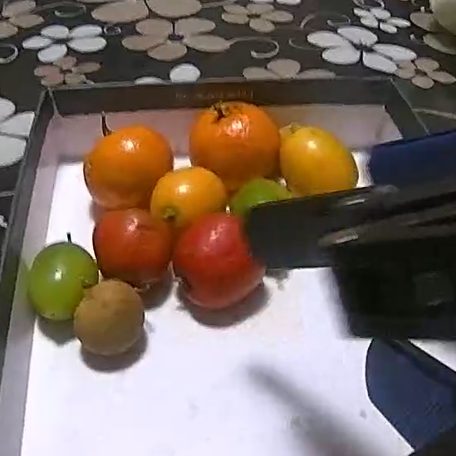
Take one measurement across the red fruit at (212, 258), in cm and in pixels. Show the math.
Physical size ≈ 3.4 cm
Endpoints: (196, 222), (234, 305)
Apparent size = sqrt((234 - 196)^2 + (305 - 222)^2) = 91 px
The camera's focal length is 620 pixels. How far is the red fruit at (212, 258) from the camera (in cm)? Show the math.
Depth = focal length * physical size / apparent size = 620 * 3.4 / 91 = 23.2 cm
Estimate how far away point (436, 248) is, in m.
0.100
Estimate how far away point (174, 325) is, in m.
0.232
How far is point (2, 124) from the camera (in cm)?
34.6
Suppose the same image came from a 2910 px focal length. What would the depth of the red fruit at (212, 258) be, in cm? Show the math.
Depth = focal length * physical size / apparent size = 2910 * 3.4 / 91 = 108.7 cm
